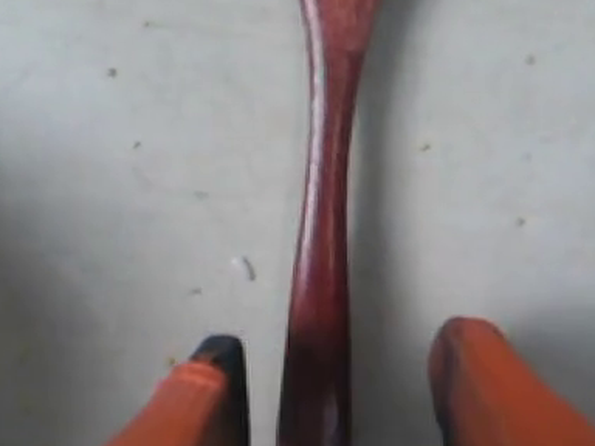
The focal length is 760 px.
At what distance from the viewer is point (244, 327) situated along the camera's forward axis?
14.8 centimetres

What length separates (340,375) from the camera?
5.46 inches

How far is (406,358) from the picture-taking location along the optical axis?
14.7 cm

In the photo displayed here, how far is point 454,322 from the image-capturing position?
0.405 ft

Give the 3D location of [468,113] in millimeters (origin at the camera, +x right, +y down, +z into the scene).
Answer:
(32, -20, 140)

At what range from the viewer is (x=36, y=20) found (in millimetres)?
144

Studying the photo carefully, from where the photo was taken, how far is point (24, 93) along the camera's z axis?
0.146 m

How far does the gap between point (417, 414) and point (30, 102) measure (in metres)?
0.094

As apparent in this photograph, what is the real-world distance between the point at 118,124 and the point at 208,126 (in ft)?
0.056

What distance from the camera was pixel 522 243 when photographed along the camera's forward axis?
5.61 inches

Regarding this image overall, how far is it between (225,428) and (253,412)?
0.047 meters

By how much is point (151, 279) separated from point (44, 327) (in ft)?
0.074

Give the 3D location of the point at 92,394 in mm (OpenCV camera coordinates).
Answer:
(-39, 33, 152)

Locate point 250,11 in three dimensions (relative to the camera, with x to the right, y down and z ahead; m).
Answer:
(-0.009, -0.039, 0.141)

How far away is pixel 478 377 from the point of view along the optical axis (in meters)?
0.099

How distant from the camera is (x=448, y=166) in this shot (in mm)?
142

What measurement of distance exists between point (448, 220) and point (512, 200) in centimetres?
1.2
